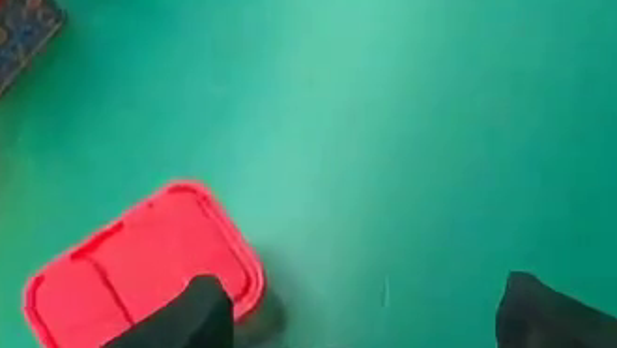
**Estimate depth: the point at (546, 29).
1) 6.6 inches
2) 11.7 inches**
2

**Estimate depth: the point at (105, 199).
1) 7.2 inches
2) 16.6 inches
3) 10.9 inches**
3

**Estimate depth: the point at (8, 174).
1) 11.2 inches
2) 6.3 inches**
1

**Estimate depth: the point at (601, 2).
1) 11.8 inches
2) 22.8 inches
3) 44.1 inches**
1

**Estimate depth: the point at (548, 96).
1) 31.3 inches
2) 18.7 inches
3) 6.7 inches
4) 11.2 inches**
4

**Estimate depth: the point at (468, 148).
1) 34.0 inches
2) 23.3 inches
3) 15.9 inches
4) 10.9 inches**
4

